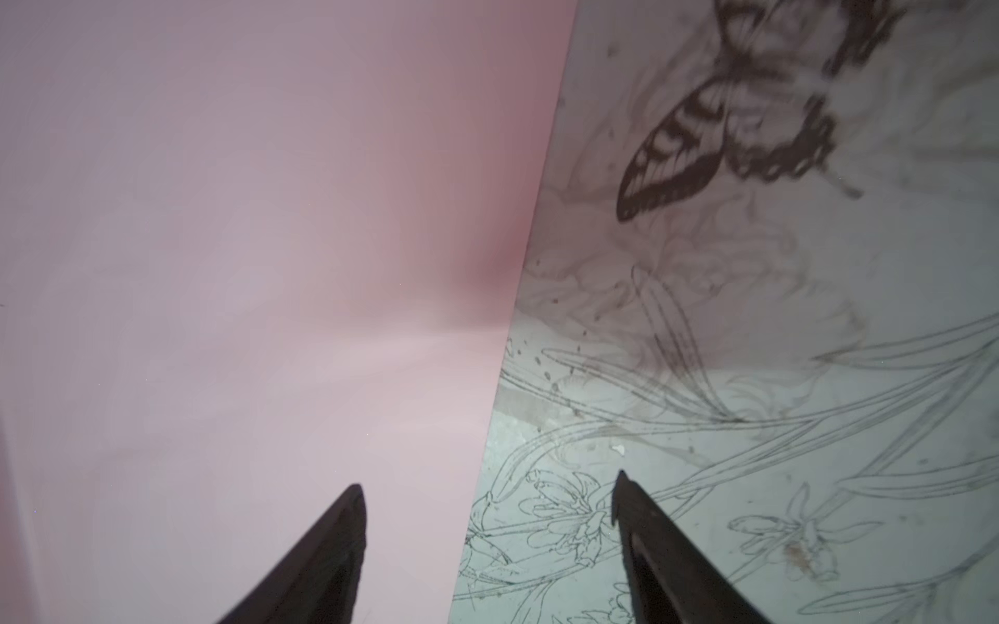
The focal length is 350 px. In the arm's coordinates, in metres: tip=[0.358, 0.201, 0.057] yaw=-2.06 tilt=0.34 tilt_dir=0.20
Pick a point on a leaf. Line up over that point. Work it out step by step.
Leaf: at (841, 536)
Where the gripper would land: (511, 416)
Error right in the image ~ 0.116 m
Error up in the image ~ -0.033 m
Image right, in the arm's axes = (cos(yaw), sin(yaw)) = (cos(-2.06), sin(-2.06)) = (-0.470, -0.883)
Image up, in the arm's axes = (-sin(yaw), cos(yaw)) = (0.883, -0.470)
Move = error right * image right + error up * image up = 0.116 * (-0.470, -0.883) + (-0.033) * (0.883, -0.470) = (-0.084, -0.087) m
Target = tip + move = (0.358, 0.201) + (-0.084, -0.087) = (0.274, 0.114) m
Distance to move = sqrt((-0.084)**2 + (-0.087)**2) = 0.121 m
Lined up before moving (within 0.02 m)? 0.121 >= 0.02, so no
